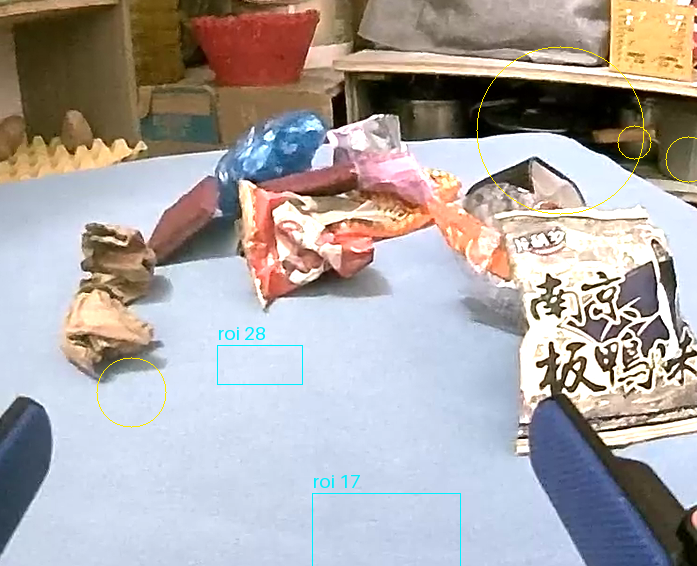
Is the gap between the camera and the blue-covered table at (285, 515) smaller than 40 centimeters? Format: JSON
{"value": true}

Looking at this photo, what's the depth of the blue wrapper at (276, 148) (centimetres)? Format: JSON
{"value_cm": 42.5}

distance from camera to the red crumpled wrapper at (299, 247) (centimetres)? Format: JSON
{"value_cm": 35.2}

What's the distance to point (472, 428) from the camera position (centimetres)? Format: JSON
{"value_cm": 25.4}

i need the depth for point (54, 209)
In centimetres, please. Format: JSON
{"value_cm": 51.5}

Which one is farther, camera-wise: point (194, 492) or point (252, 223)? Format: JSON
{"value": "point (252, 223)"}

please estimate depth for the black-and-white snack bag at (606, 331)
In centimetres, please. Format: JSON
{"value_cm": 23.9}

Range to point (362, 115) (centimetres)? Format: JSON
{"value_cm": 100.4}

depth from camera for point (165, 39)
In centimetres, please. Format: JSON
{"value_cm": 103.9}

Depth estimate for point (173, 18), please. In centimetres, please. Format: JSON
{"value_cm": 105.9}

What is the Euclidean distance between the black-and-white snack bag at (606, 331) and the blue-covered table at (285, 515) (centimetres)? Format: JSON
{"value_cm": 15.5}

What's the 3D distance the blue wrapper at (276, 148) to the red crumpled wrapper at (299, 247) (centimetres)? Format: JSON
{"value_cm": 11.0}

